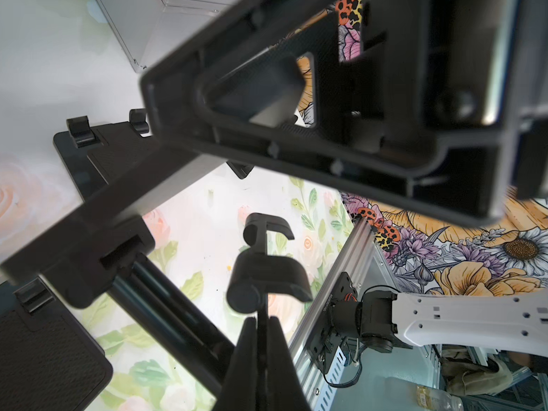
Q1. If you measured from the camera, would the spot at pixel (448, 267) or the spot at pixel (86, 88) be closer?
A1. spot at pixel (86, 88)

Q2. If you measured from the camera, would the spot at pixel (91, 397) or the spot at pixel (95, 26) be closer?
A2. spot at pixel (91, 397)

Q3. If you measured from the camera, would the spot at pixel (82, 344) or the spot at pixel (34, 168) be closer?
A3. spot at pixel (82, 344)

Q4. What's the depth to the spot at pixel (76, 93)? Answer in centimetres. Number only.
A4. 27.9

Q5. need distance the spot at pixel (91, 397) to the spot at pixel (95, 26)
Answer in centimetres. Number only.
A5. 40.5

